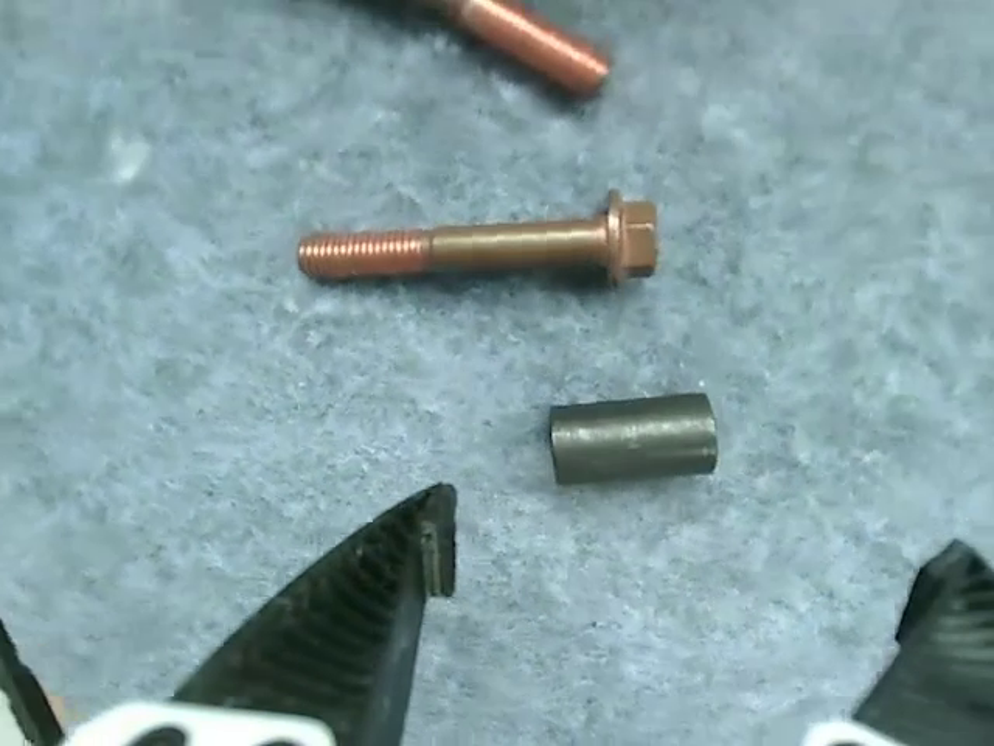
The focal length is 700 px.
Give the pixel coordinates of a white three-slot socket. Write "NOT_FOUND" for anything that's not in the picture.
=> NOT_FOUND
What would the dark sleeve measure tip to tip? Reply in plain English. Write "NOT_FOUND" for anything that's not in the picture.
=> Maybe 3.4 centimeters.
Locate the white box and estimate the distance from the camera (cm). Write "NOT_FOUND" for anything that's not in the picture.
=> NOT_FOUND
